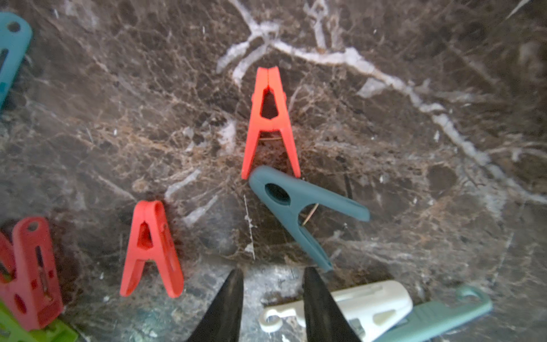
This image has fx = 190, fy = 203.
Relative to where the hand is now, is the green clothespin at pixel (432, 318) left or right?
Right
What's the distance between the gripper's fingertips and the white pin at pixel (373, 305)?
5.3 cm
